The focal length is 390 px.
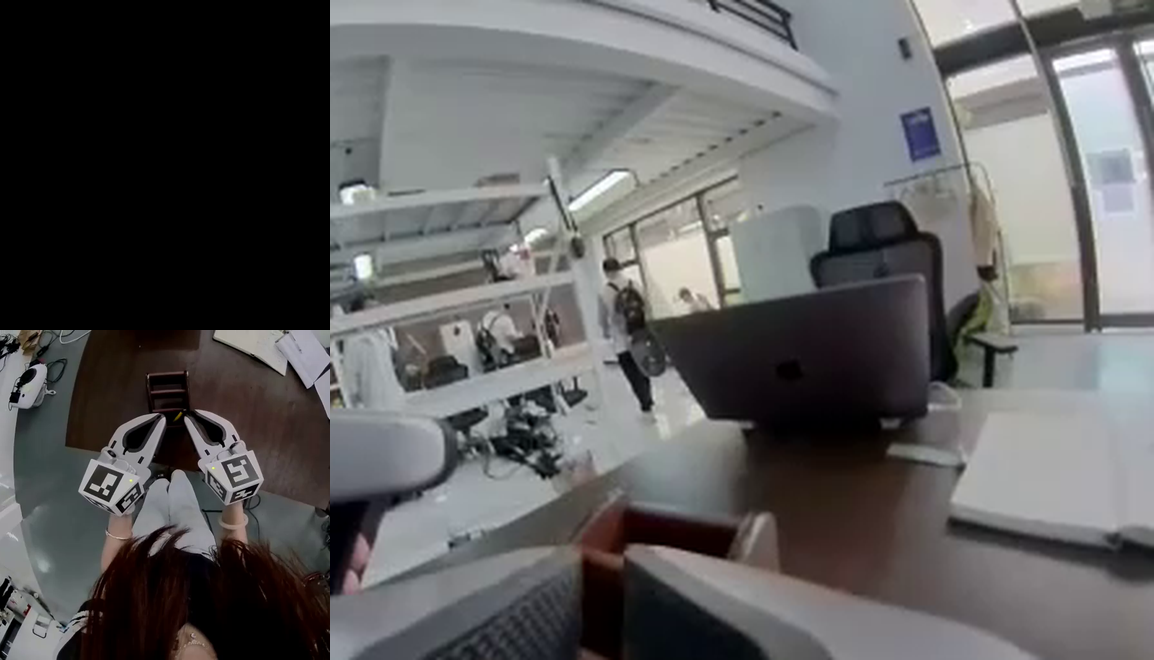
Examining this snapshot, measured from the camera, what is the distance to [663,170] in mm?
5012

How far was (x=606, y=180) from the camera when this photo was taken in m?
3.656

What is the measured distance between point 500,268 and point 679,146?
3.394 m

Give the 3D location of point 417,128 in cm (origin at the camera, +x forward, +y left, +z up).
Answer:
(190.1, 210.5, 147.0)

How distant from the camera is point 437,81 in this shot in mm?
1625

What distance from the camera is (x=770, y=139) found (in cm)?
429.3

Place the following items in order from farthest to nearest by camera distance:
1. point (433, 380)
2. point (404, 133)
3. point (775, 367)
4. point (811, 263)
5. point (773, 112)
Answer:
point (773, 112), point (433, 380), point (404, 133), point (811, 263), point (775, 367)

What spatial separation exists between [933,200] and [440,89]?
3938 mm

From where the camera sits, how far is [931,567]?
0.287 metres

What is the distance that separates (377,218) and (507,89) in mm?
1533

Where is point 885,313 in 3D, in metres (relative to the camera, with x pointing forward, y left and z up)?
(0.382, -0.134, 0.016)

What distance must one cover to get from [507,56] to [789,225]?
3048 mm

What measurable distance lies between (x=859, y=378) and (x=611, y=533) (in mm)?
331

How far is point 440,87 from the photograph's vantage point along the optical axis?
167.2cm

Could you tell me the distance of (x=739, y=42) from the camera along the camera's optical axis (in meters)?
2.506

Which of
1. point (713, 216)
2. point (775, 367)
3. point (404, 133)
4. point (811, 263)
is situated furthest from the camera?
point (713, 216)

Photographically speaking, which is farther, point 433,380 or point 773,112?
point 773,112

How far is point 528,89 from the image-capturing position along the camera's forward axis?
7.145 ft

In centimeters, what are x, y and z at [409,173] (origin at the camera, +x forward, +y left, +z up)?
(235.7, 265.9, 140.7)

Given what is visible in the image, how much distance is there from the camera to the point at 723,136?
4428 millimetres

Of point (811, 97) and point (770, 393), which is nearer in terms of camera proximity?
point (770, 393)

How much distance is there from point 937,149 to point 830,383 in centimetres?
384.3

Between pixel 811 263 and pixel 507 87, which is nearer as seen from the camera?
pixel 811 263
